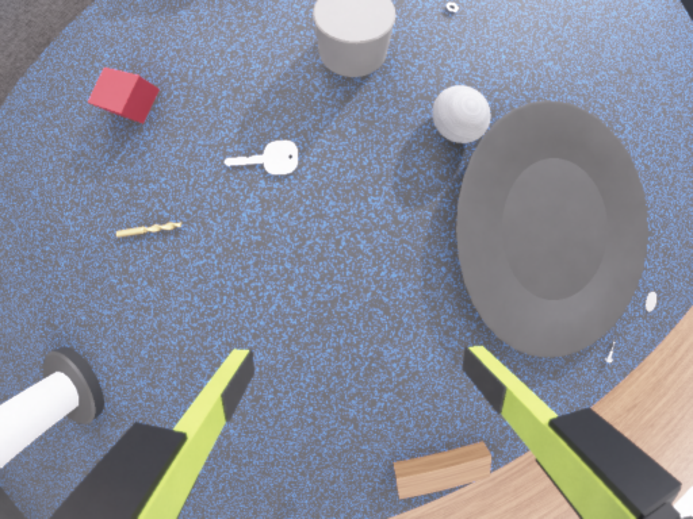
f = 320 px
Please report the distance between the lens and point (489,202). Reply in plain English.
Point (489,202) sits 22.4 centimeters from the camera.
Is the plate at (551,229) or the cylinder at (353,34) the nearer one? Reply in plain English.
When the plate at (551,229) and the cylinder at (353,34) are compared by distance to the camera, the closer is the cylinder.
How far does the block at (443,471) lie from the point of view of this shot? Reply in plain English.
The depth of the block at (443,471) is 23.7 centimeters.
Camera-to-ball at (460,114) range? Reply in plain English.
The z-distance from the camera to the ball at (460,114) is 18.8 centimeters.
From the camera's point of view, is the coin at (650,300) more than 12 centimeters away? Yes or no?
yes
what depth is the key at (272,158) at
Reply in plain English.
The depth of the key at (272,158) is 22.7 centimeters.
